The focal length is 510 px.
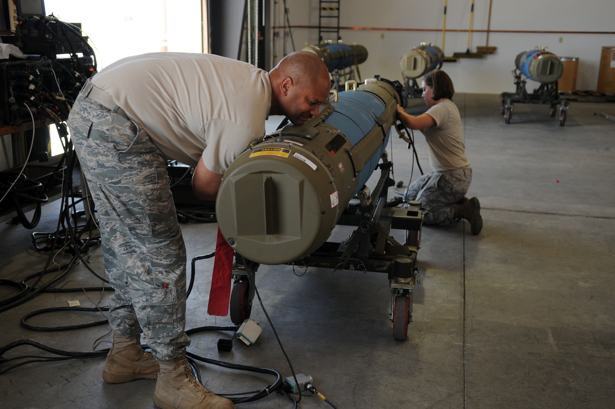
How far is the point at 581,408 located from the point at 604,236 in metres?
2.15

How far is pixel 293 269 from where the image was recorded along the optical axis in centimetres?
290

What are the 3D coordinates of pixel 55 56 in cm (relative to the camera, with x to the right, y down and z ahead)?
(-164, -96, 333)

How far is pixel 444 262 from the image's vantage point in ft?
10.6

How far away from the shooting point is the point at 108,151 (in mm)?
1685

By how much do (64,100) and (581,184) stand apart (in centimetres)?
457

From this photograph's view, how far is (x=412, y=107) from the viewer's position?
996 cm

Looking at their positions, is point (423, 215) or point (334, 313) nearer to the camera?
point (334, 313)

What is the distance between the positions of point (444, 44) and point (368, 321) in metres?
11.5

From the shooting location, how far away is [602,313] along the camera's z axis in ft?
8.54

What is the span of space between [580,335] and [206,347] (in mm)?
1735

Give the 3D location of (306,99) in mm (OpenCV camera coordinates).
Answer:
(-4, -368, 1795)

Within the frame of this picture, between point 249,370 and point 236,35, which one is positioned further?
point 236,35

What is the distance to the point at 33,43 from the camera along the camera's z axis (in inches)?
127

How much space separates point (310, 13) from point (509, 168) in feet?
28.9

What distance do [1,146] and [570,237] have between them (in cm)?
409

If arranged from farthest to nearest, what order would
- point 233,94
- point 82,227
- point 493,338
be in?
point 82,227 > point 493,338 > point 233,94

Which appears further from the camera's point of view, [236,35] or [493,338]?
[236,35]

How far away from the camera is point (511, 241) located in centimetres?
357

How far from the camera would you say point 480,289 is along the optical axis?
2861mm

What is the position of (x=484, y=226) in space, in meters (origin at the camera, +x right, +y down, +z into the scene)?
(1.34, 0.16, 3.88)

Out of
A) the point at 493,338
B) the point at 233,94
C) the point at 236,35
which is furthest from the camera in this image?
the point at 236,35

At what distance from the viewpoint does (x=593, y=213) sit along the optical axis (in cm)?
415
